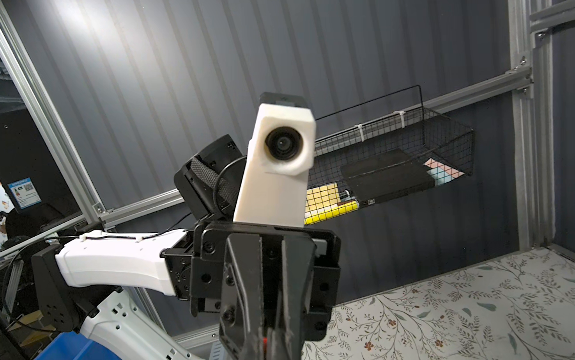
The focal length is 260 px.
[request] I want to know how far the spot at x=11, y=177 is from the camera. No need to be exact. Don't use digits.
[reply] Sixty-two centimetres
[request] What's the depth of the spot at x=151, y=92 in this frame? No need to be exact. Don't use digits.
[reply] Fifty-seven centimetres
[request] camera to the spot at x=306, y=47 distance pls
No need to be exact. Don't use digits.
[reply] Fifty-seven centimetres
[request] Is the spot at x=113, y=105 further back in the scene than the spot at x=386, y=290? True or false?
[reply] False
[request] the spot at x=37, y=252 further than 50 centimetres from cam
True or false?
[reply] False
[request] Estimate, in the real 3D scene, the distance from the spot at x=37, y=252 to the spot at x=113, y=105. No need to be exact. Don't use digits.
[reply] Thirty-eight centimetres
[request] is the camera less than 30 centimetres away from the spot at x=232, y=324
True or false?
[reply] True
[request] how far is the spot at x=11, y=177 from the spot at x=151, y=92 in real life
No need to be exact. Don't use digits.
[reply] Forty-four centimetres
